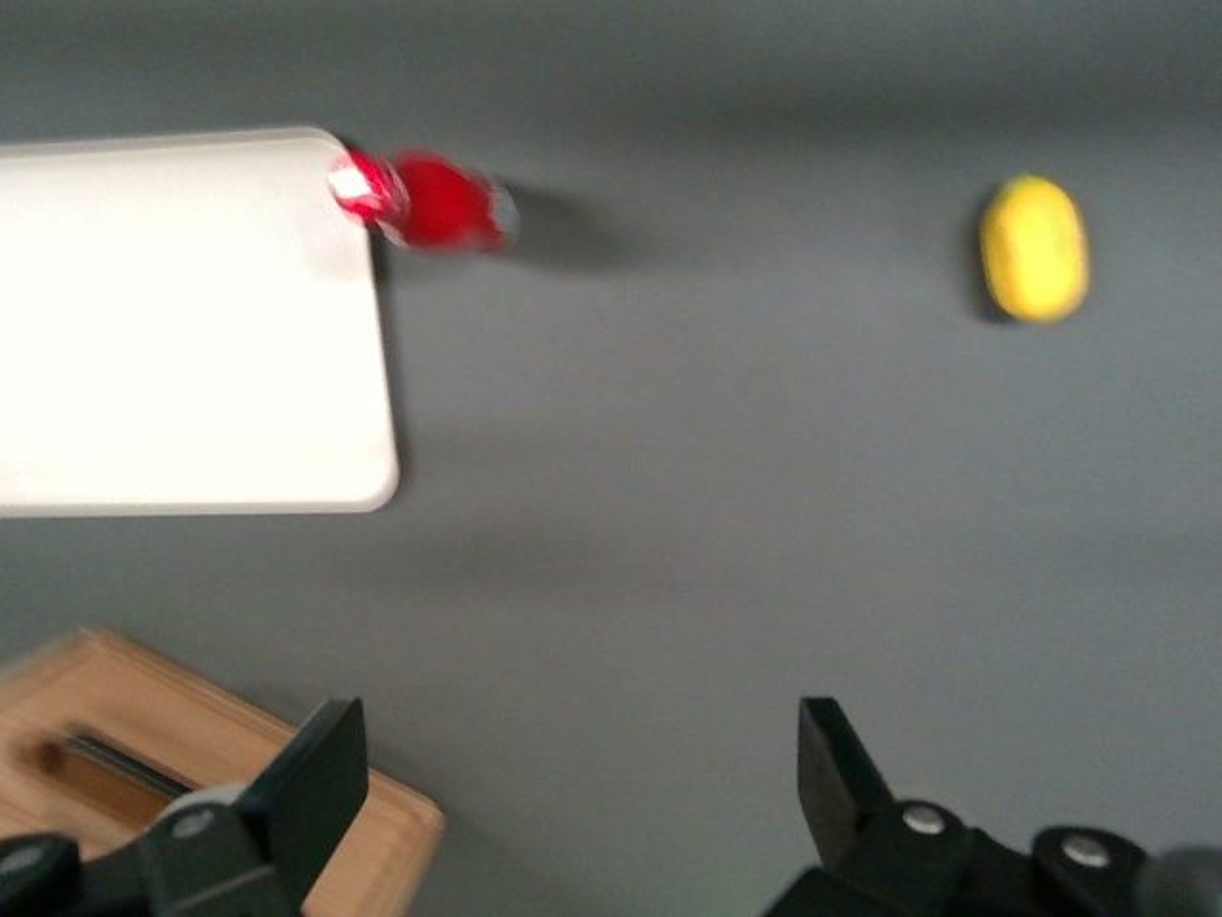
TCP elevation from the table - 379 millimetres.
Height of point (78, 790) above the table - 120 millimetres.
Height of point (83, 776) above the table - 112 millimetres.
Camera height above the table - 514 millimetres.
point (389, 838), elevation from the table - 44 millimetres.
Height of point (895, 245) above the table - 0 millimetres.
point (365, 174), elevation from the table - 168 millimetres.
